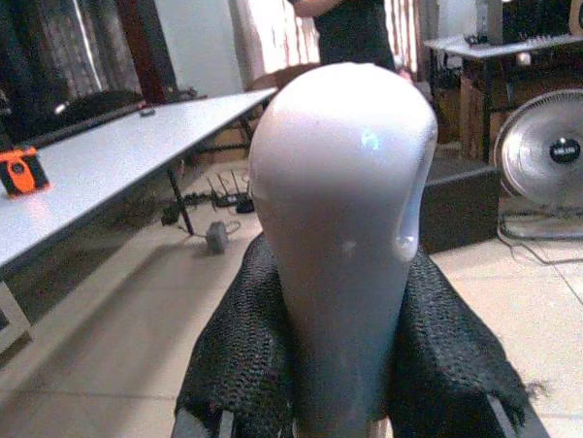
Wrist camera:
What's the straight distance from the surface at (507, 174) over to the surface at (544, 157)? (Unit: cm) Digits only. 11.6
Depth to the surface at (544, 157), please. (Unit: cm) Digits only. 125.4
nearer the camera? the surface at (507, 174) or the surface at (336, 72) surface at (336, 72)
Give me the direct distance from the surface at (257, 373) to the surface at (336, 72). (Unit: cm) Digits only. 4.8
